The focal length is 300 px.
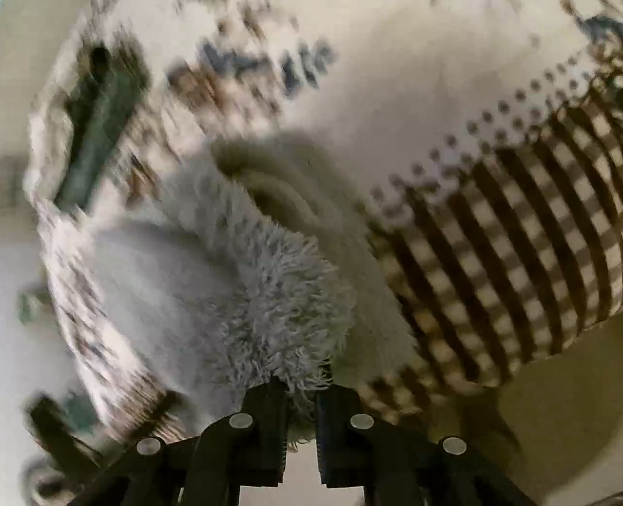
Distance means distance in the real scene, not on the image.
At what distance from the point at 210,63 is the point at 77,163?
0.972 ft

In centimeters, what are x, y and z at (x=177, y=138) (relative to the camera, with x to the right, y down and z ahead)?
(-14.6, -13.0, 29.0)

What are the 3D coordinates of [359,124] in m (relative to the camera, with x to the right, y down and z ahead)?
(0.031, -0.084, 0.179)

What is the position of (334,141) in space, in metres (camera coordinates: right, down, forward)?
(0.015, -0.076, 0.191)

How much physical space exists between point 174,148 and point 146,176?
70 mm

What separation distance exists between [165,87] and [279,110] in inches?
8.40

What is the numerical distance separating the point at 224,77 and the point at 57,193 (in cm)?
37.9

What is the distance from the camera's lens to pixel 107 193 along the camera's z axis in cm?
40.5

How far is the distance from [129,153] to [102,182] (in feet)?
0.305

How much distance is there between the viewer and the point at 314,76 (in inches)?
7.59

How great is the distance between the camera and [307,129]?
20.1 centimetres

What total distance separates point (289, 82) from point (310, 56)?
2.7 centimetres

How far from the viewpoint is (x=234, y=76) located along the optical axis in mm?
239

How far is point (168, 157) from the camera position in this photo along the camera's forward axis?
30.2 cm

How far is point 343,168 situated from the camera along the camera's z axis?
7.45 inches

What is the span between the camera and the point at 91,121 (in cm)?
33.1

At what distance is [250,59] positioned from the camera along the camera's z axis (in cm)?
22.7

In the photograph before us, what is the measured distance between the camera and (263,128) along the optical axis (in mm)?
223
